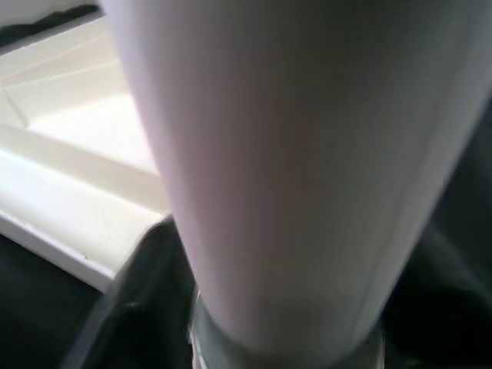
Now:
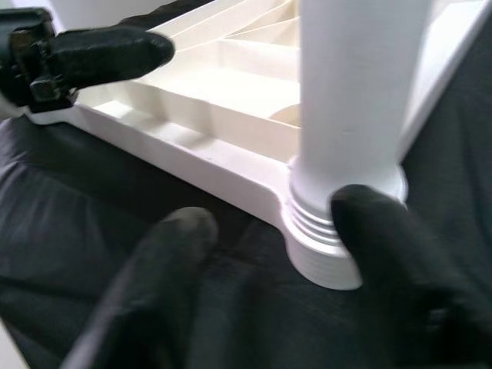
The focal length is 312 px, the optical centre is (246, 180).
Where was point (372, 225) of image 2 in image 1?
on the gripper
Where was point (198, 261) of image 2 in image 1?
on the gripper
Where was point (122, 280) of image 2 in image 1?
on the gripper
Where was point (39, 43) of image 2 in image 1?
out of view
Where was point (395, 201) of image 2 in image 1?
on the gripper
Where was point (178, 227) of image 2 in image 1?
on the gripper
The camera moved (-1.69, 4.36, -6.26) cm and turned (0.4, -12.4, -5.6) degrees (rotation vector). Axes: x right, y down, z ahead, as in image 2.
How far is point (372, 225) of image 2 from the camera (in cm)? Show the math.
In image 1: it moves with the camera, so can't triangulate
Estimated depth ≈ 7.6 cm
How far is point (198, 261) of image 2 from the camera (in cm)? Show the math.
In image 1: it moves with the camera, so can't triangulate
Estimated depth ≈ 7.4 cm
